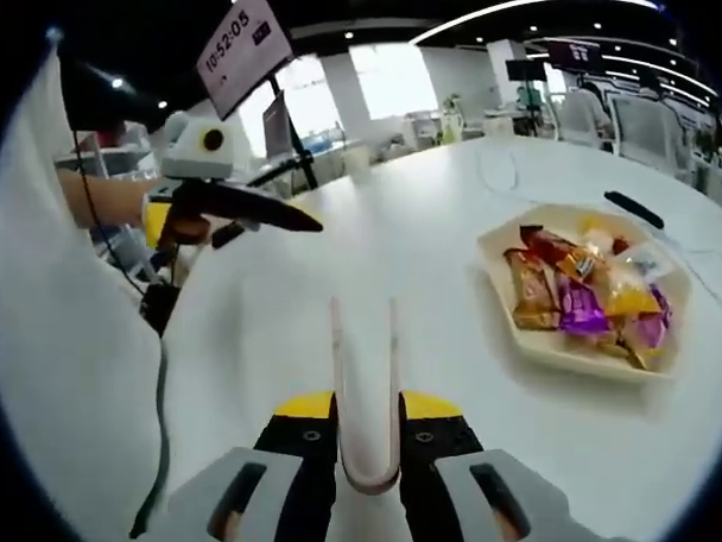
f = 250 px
Which is more close to camera, the surface at [290, 70] or the surface at [550, 341]?
The surface at [550, 341].
Kindly provide the distance between the surface at [532, 449] and the surface at [407, 243]. Give it in centimetres.
24.2 centimeters.
the camera and the surface at [407, 243] more than 20 centimeters apart? (yes/no)
Yes.
What's the length of the vector from the surface at [290, 70] to the surface at [377, 145] in centimetres?
229.3 centimeters.
What's the camera depth reading for the surface at [359, 320] in centimetres?
20.6 centimeters.
Quick one: depth of the surface at [377, 145] in centimetres?
442.0 centimeters.
Distance, the surface at [306, 207] to the surface at [550, 341] in centimetres?
53.2 centimeters.
Depth of the surface at [532, 449] from the viewer in centimetres?
8.1 centimeters.
